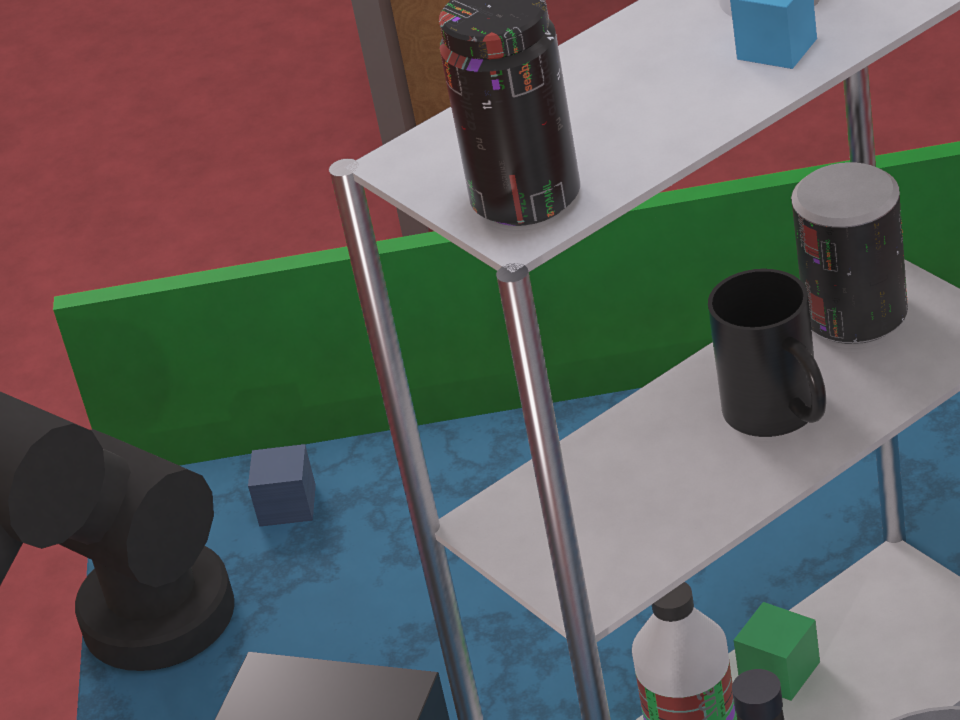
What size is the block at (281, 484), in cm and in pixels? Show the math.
Physical size ~ 6.4 cm
Opposite edges: (277, 448), (286, 523)
Size in pixels = sqrt((286 - 277)**2 + (523 - 448)**2) = 76 px
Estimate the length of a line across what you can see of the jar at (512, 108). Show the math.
Physical size ~ 6.5 cm
Opposite edges: (453, 118), (566, 99)
Size in pixels = sqrt((566 - 453)**2 + (118 - 99)**2) = 115 px
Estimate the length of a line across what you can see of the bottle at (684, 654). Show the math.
Physical size ~ 6.7 cm
Opposite edges: (634, 661), (727, 648)
Size in pixels = sqrt((727 - 634)**2 + (661 - 648)**2) = 94 px
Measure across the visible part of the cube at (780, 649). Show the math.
Physical size ~ 6.6 cm
Opposite edges: (742, 629), (815, 667)
Size in pixels = sqrt((815 - 742)**2 + (667 - 629)**2) = 82 px
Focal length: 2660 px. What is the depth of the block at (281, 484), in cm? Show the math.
Distance = focal length * physical size / size in pixels = 2660 * 6.4 / 76 = 224.0 cm
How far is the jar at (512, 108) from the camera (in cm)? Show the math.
Distance = focal length * physical size / size in pixels = 2660 * 6.5 / 115 = 150.3 cm
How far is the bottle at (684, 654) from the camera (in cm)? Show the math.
Distance = focal length * physical size / size in pixels = 2660 * 6.7 / 94 = 189.6 cm
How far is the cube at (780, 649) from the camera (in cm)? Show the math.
Distance = focal length * physical size / size in pixels = 2660 * 6.6 / 82 = 214.1 cm
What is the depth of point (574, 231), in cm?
152.7
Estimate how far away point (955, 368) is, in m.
1.84
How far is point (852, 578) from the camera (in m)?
2.12
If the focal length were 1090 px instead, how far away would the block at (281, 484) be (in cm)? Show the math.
Distance = focal length * physical size / size in pixels = 1090 * 6.4 / 76 = 91.8 cm
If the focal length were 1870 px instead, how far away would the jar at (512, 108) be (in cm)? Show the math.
Distance = focal length * physical size / size in pixels = 1870 * 6.5 / 115 = 105.7 cm
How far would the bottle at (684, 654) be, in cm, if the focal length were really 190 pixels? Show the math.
Distance = focal length * physical size / size in pixels = 190 * 6.7 / 94 = 13.5 cm
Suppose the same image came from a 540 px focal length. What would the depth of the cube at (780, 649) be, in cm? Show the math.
Distance = focal length * physical size / size in pixels = 540 * 6.6 / 82 = 43.5 cm
